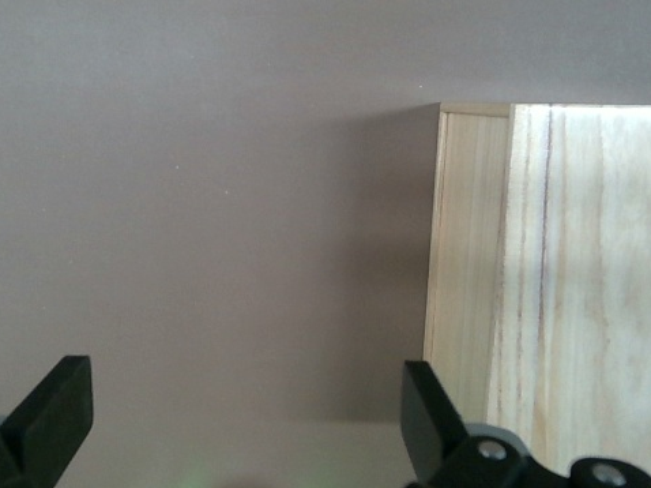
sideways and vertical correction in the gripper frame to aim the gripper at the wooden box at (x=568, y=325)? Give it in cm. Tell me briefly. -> Go 24.7 cm to the right and 7.1 cm down.
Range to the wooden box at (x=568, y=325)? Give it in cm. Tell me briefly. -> About 43.2 cm.
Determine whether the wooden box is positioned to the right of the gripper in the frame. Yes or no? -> yes
